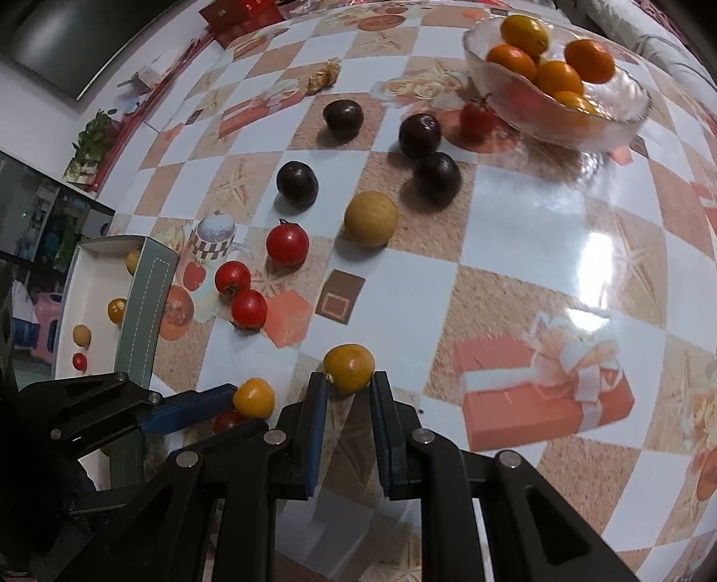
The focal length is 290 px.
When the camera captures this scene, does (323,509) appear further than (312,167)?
No

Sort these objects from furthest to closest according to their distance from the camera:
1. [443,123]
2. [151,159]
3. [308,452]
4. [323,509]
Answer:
1. [151,159]
2. [443,123]
3. [323,509]
4. [308,452]

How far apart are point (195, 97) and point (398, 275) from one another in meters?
0.381

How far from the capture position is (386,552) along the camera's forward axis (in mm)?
101

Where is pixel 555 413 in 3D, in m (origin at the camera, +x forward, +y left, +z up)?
(0.101, -0.091, -0.053)

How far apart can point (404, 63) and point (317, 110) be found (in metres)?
0.087

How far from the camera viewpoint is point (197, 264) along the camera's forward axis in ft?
0.612

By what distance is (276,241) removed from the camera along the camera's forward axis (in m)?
0.144

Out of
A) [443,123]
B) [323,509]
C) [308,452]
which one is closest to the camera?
[308,452]

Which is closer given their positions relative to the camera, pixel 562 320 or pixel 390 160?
pixel 562 320

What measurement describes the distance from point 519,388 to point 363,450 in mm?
78

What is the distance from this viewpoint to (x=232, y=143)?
0.706ft

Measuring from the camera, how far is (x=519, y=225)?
0.129 metres

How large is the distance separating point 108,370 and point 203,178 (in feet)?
0.663

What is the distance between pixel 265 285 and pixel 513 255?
13.5cm

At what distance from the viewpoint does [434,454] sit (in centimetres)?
6.9

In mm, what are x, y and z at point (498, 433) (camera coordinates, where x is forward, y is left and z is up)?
(107, -63, -62)

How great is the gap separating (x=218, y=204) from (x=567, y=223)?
23.0 centimetres

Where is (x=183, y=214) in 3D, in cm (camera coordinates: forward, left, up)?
(20.9, 14.8, 6.8)

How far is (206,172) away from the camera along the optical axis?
0.706ft

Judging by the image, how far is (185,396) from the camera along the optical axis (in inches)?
4.88

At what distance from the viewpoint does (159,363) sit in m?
0.175
